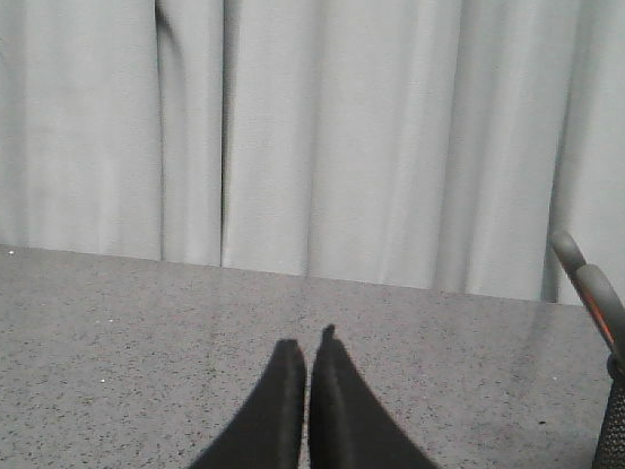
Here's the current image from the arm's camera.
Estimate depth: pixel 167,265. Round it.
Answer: Its depth is about 66 centimeters.
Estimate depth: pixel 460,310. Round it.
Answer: Its depth is about 64 centimeters.
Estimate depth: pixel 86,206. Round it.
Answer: Its depth is about 66 centimeters.
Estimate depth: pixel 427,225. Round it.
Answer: Its depth is about 66 centimeters.
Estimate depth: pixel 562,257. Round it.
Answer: Its depth is about 31 centimeters.
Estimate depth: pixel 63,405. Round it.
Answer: Its depth is about 38 centimeters.
